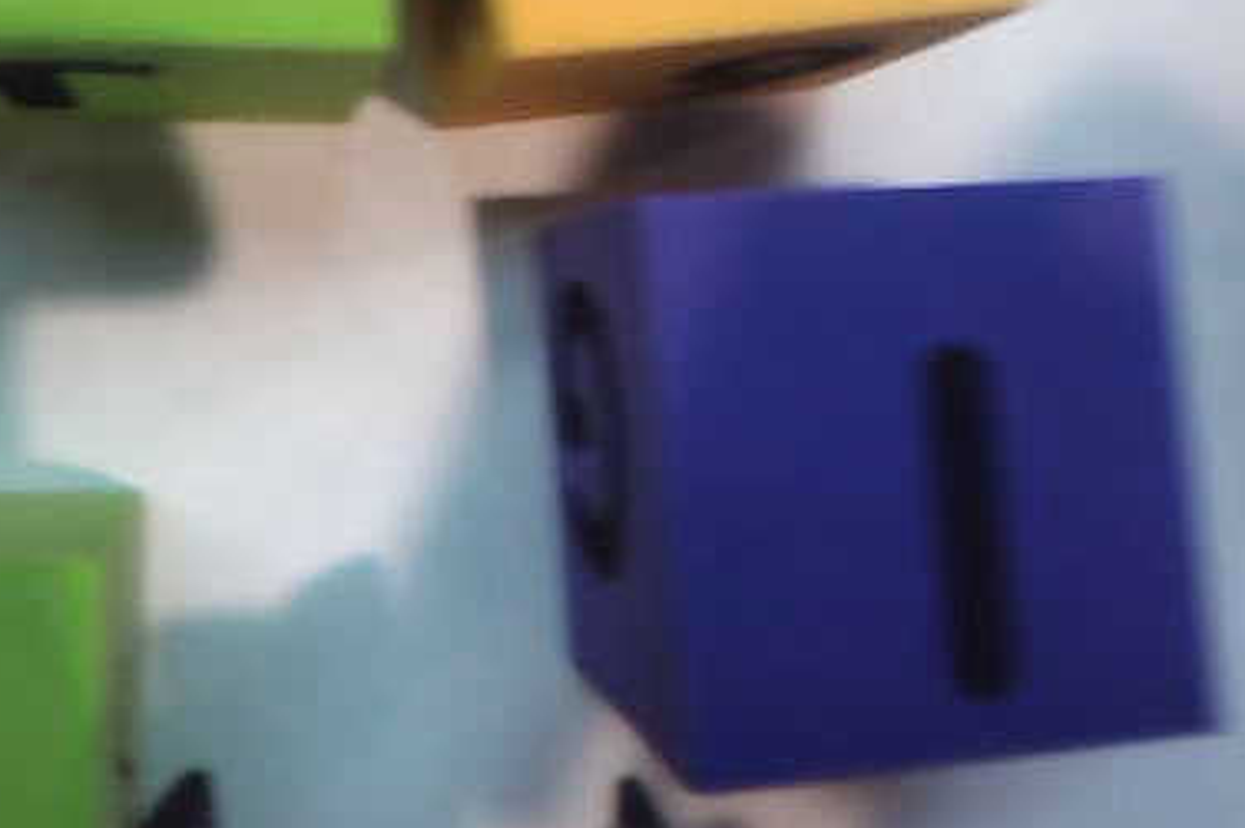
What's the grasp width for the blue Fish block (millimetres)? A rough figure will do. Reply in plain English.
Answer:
62 millimeters
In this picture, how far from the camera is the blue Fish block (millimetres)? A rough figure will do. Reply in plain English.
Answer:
It's about 131 millimeters away.
